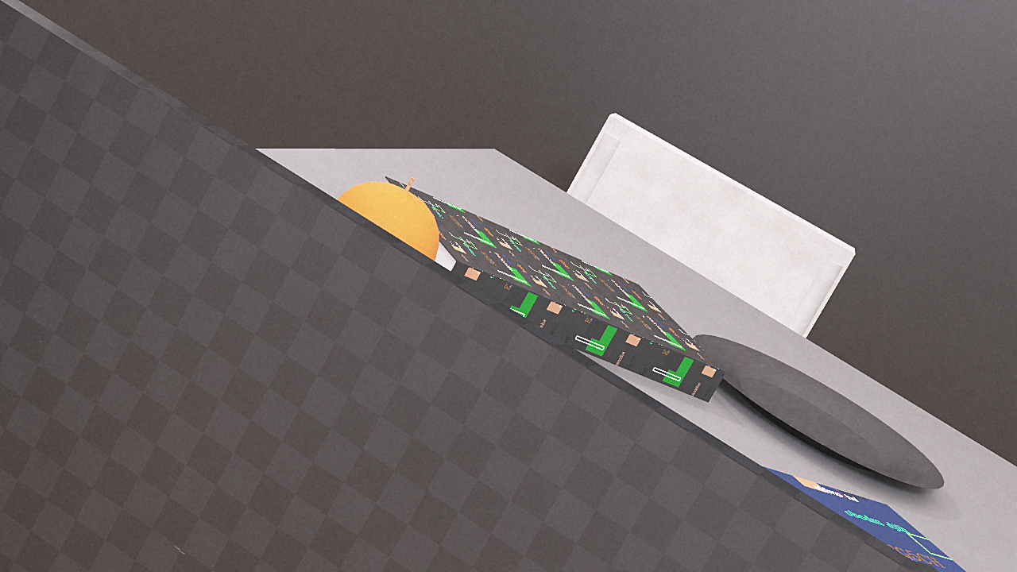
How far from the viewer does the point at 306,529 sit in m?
1.056

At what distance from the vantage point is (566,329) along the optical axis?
169.6 cm

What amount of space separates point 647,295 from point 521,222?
19.8cm

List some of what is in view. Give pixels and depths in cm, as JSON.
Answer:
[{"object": "book", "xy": [572, 299], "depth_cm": 171.8}]

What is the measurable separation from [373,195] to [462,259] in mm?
150

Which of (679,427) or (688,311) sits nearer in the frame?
(679,427)

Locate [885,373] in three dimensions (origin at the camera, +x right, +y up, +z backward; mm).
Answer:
(732, -170, -4633)

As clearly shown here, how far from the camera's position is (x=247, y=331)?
3.478 feet

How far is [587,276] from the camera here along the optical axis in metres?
1.823

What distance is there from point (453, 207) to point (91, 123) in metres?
0.740

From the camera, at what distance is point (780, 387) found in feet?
6.334

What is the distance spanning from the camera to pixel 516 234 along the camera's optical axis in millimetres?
1833

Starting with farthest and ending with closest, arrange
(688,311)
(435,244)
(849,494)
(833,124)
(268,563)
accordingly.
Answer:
1. (833,124)
2. (688,311)
3. (435,244)
4. (849,494)
5. (268,563)

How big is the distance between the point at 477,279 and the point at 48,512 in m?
0.599

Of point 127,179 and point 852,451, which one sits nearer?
point 127,179

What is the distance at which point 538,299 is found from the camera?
167.7 cm

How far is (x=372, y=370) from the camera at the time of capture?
3.421 feet

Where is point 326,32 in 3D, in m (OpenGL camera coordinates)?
(-0.358, 0.499, -4.703)
